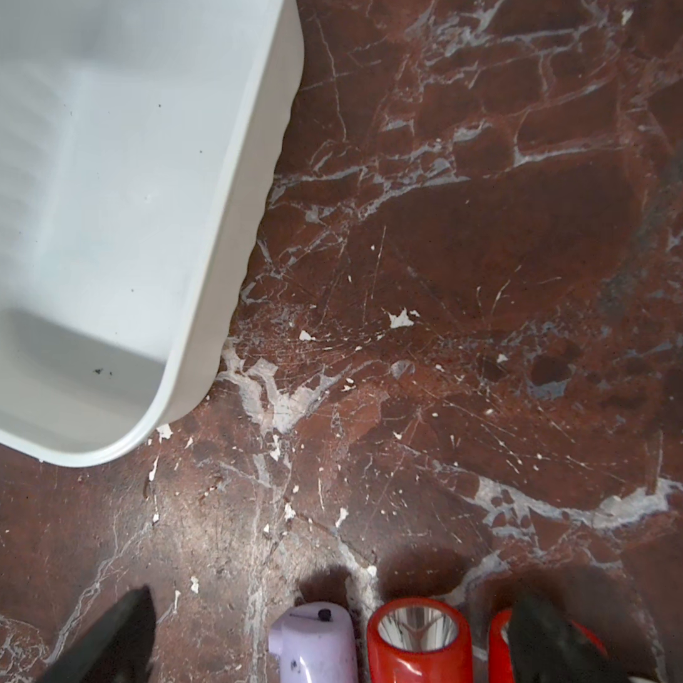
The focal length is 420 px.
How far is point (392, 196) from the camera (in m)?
0.217
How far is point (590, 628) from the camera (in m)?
0.198
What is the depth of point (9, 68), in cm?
20.4
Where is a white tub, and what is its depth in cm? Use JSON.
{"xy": [89, 149], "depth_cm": 24.7}
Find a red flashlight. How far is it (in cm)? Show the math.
Pixel: (419, 635)
Endpoints: (371, 671), (471, 667)
Size in the image = sqrt((471 - 371)^2 + (671 - 667)^2) = 100 px
Physical size: about 4.3 cm
Distance from the camera = focal length * physical size / size in the image = 420 * 4.3 / 100 = 18.1 cm
